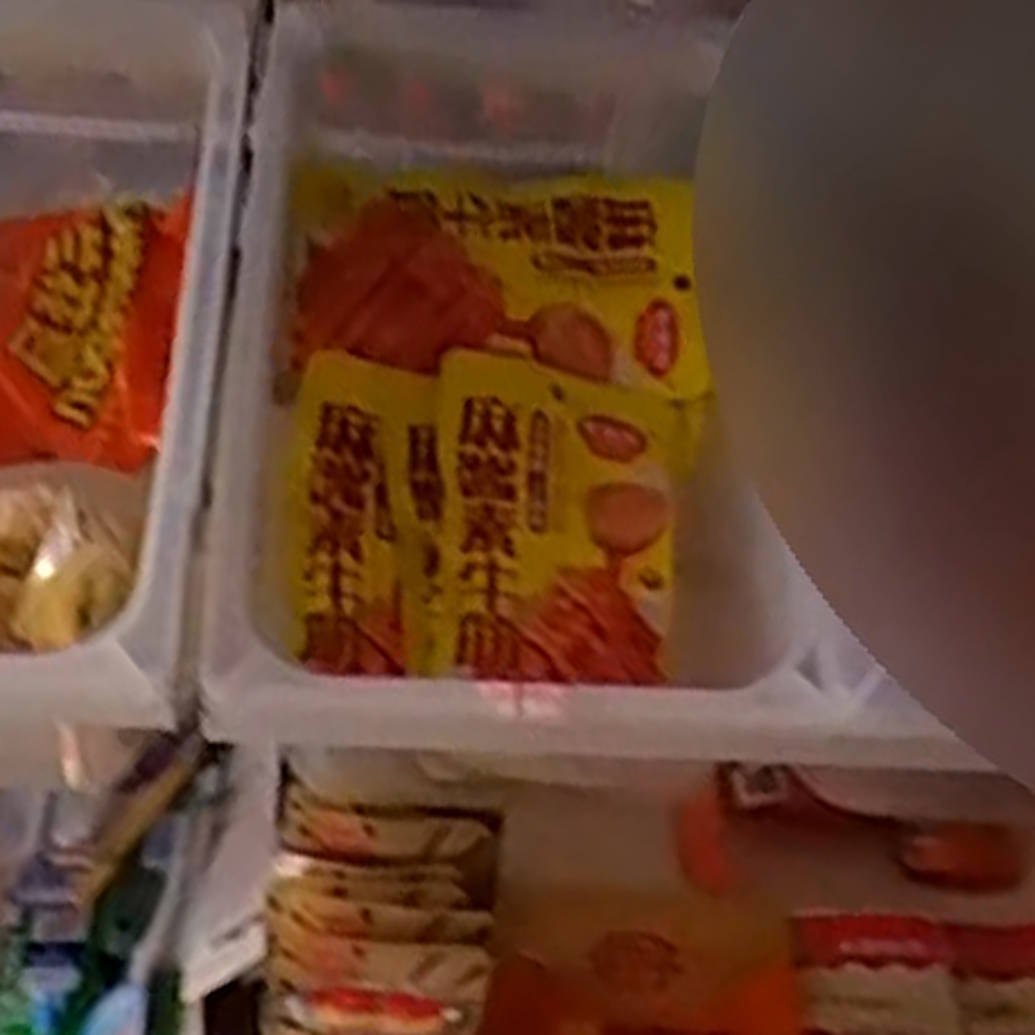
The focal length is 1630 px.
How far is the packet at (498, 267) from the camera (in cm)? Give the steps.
Opposite edges: (294, 280), (694, 297)
Actual size: about 16.5 cm
Size in the image = sqrt((694 - 294)^2 + (297 - 280)^2) = 400 px
Distance = focal length * actual size / size in the image = 1630 * 16.5 / 400 = 67.2 cm
